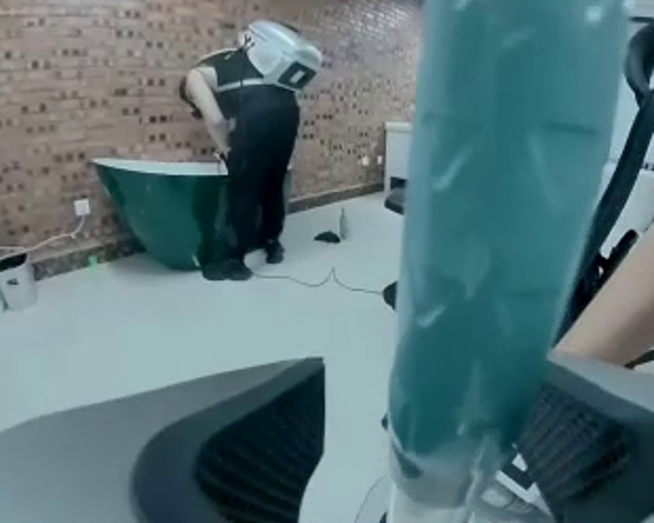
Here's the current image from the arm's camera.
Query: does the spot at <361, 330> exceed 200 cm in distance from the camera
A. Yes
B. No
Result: B
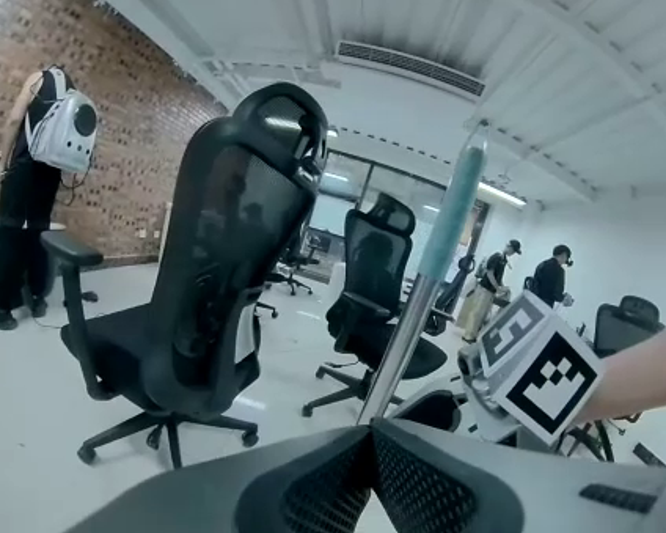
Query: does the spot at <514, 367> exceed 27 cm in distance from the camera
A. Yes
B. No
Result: B
